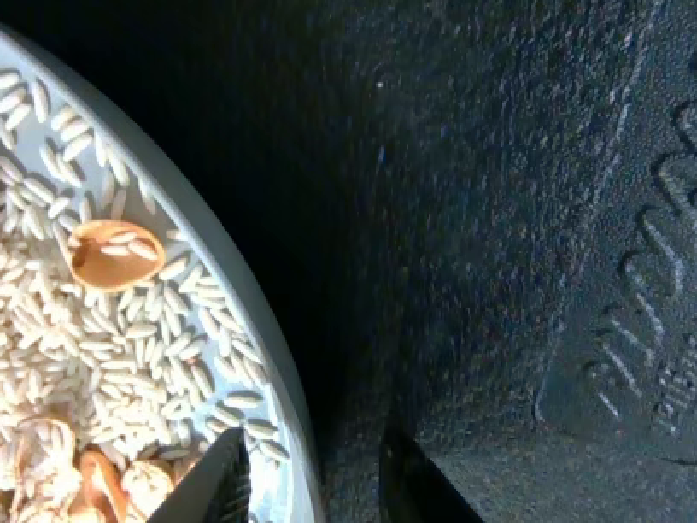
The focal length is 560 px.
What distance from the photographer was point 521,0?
71 millimetres

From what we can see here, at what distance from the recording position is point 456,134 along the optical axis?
0.259 feet

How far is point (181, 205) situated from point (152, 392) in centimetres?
4.0

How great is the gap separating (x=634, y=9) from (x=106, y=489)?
4.79 inches

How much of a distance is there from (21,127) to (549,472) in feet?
0.358

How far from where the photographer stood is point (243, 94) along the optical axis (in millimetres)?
84

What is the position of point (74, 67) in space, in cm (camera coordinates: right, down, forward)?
(-4.6, -3.2, 9.0)

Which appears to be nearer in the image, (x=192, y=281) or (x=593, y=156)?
(x=593, y=156)

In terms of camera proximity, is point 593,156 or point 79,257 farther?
point 79,257

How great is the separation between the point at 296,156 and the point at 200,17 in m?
0.025

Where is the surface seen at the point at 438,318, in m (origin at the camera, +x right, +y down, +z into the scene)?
(0.014, 0.009, 0.091)

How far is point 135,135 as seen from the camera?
88mm

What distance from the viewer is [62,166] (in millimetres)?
94

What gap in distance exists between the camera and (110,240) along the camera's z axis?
0.312 ft

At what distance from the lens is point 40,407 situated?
0.364ft

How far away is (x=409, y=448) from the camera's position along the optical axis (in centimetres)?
8.3

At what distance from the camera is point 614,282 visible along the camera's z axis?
82 millimetres

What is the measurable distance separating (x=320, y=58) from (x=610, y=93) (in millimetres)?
39

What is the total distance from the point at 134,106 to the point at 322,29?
0.114ft

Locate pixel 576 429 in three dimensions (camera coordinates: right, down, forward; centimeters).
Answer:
(3.7, 2.8, 9.3)
